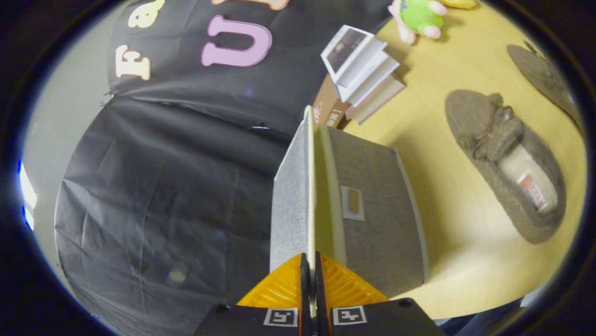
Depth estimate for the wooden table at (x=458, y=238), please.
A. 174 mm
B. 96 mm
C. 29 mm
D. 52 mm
A.
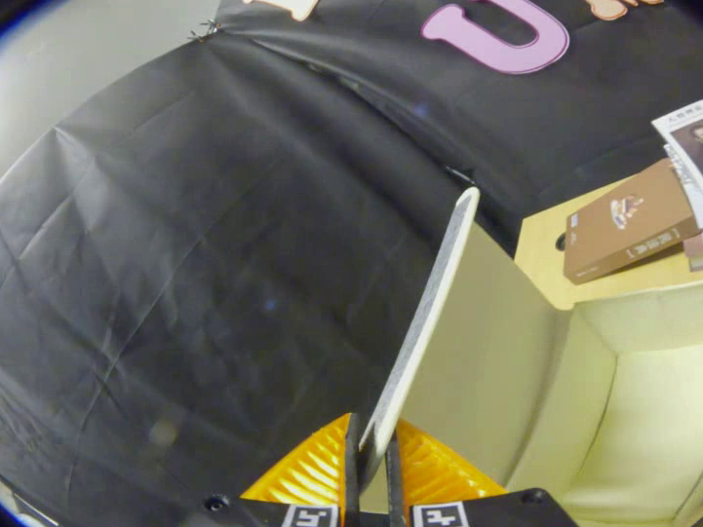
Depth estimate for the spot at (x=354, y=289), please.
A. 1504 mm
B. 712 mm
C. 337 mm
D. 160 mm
B.
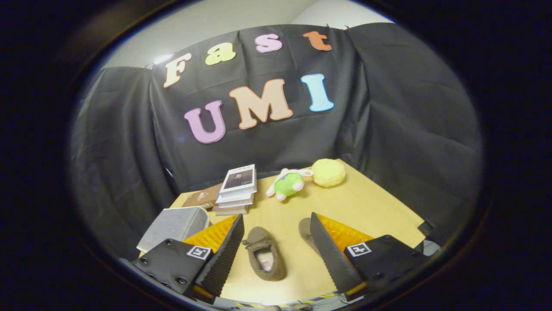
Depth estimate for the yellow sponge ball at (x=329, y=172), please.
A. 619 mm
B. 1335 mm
A.
